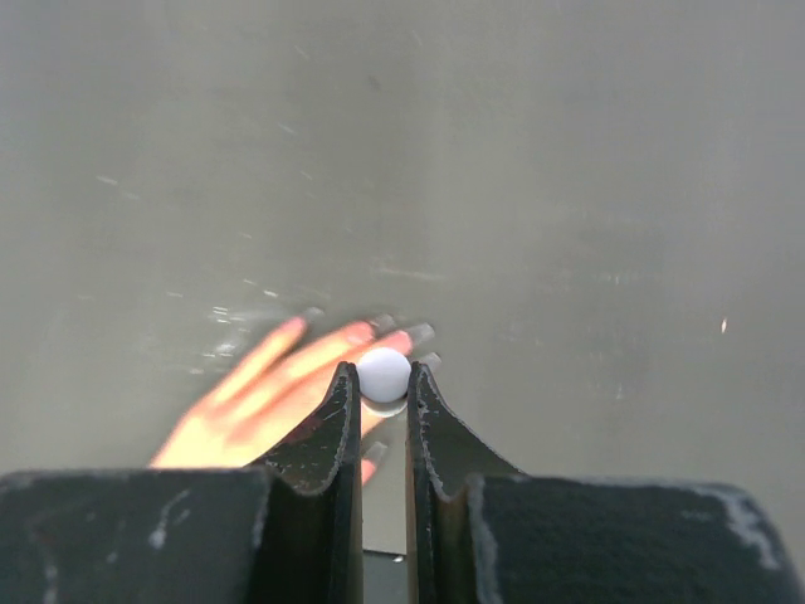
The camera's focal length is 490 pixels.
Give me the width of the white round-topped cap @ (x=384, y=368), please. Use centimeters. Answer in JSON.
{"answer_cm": 1.3}
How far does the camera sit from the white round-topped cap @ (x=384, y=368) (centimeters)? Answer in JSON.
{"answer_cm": 13.0}
